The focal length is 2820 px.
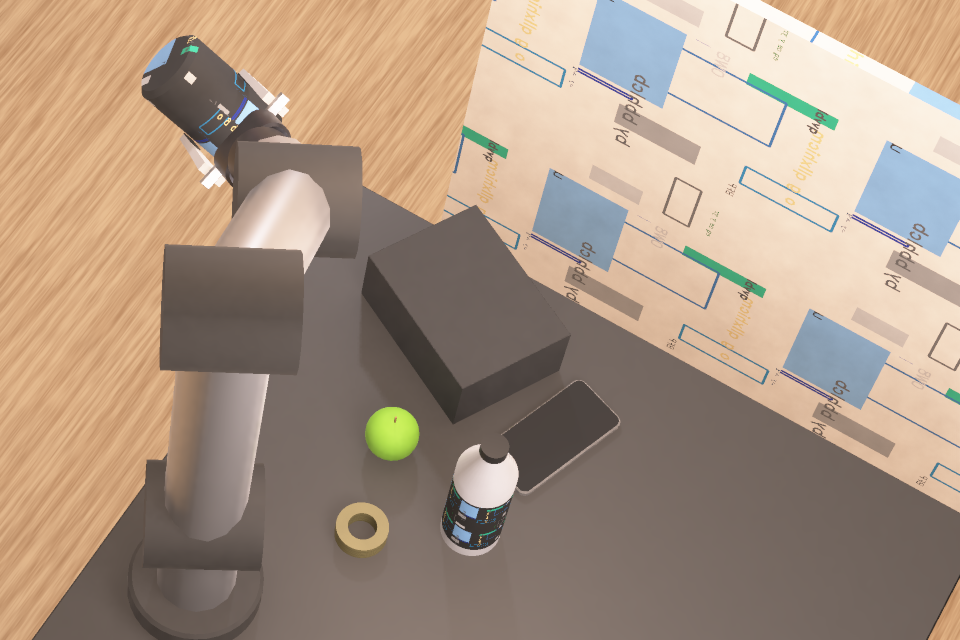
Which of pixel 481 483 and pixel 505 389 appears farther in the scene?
pixel 505 389

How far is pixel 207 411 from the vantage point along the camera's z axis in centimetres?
253.8

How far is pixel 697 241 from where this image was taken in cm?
365.9

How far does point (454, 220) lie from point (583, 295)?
72.1 centimetres

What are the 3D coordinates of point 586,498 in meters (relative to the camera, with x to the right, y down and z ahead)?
(0.118, 0.198, 3.128)

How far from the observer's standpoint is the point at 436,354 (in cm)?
310.4

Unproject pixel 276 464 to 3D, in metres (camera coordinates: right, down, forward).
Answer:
(-0.223, 0.159, 3.096)

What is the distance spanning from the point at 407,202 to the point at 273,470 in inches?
46.38

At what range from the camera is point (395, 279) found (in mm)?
3142

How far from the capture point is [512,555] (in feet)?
10.10

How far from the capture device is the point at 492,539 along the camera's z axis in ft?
10.02

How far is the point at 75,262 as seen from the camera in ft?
13.39

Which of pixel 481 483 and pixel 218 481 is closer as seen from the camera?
pixel 218 481

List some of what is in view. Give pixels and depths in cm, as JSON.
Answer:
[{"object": "bottle", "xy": [479, 496], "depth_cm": 295.6}, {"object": "box", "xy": [464, 313], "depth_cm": 313.2}]

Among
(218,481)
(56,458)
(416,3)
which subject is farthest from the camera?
(416,3)

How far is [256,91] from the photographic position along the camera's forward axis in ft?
9.51

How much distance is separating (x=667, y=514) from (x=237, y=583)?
49.2cm

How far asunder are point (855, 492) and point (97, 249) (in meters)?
1.38
